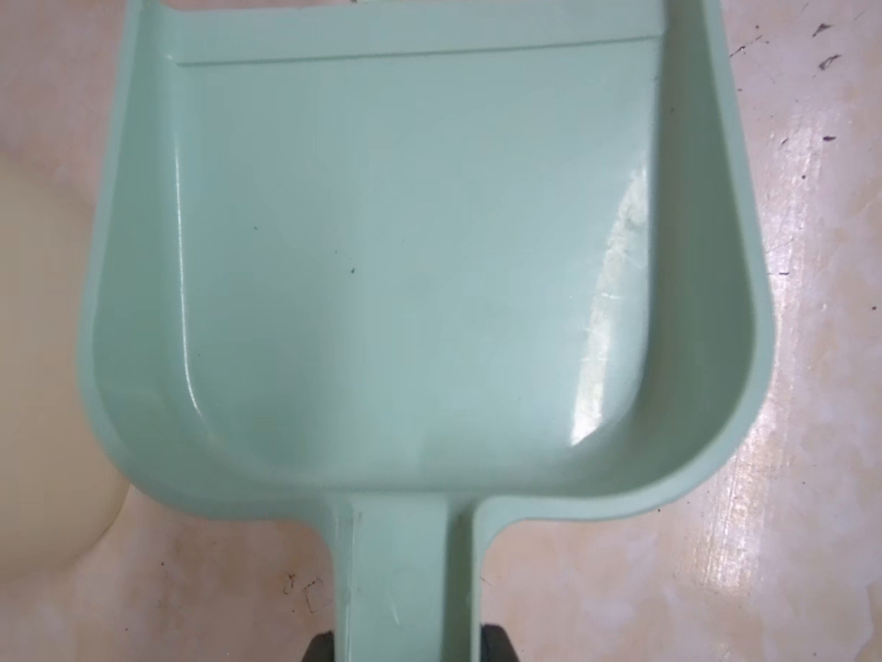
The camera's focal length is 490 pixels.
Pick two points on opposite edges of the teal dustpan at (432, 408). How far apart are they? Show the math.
Real size ≈ 12.4 cm
Edges: (91, 420), (761, 398)
Size in the image = √((761 − 91)² + (420 − 398)²) = 670 px
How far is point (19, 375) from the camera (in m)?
0.199
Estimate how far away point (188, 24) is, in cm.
12.8
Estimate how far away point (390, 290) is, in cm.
12.2
